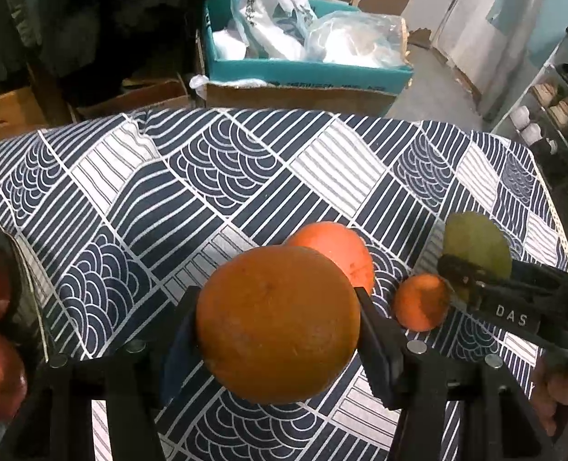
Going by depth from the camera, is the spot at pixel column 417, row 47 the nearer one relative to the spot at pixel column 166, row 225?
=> no
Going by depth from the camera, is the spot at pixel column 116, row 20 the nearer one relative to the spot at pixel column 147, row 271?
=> no
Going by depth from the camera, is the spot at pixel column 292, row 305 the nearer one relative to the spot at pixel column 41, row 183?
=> yes
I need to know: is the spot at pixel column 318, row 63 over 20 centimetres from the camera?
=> yes
